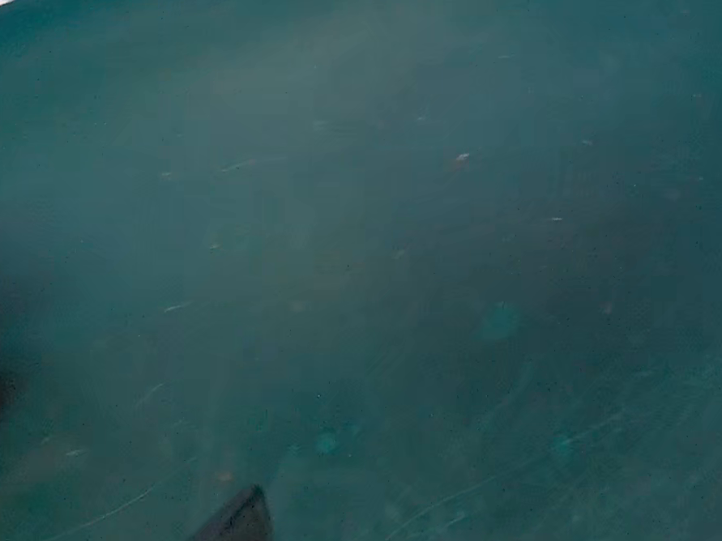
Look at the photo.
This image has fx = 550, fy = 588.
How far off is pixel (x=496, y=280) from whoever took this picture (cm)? About 25 cm from the camera.
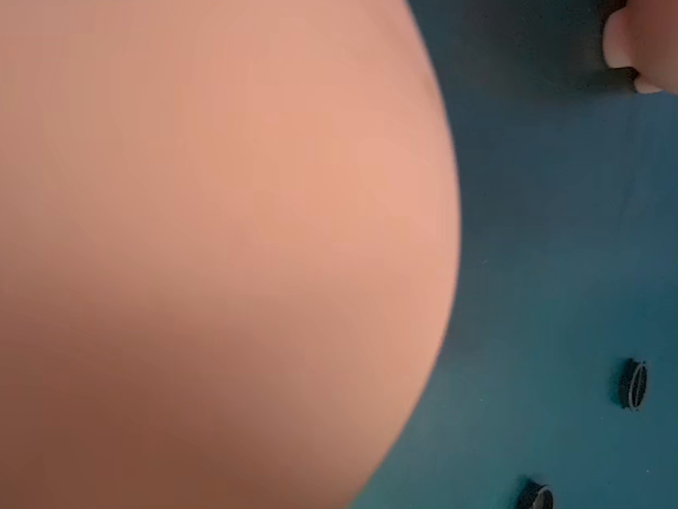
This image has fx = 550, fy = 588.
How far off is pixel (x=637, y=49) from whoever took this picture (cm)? About 31 cm from the camera.
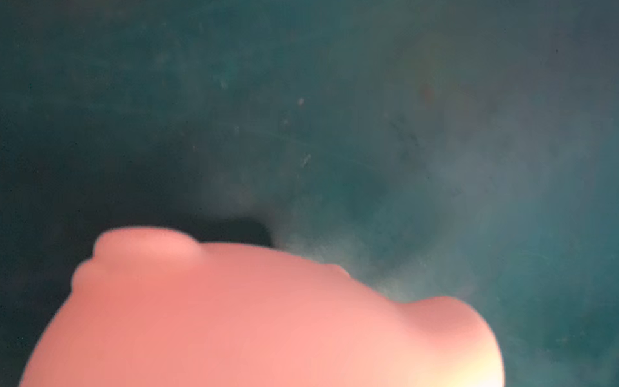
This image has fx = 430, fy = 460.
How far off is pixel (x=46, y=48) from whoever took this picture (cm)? About 12 cm from the camera.
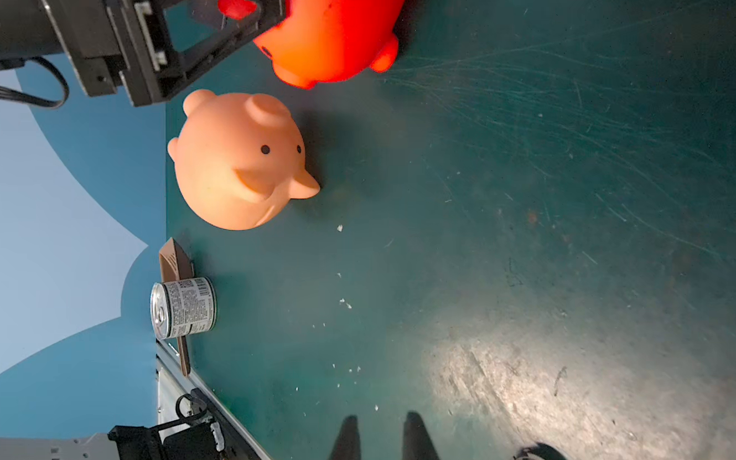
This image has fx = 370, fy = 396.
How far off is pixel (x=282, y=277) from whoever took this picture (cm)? About 39 cm from the camera.
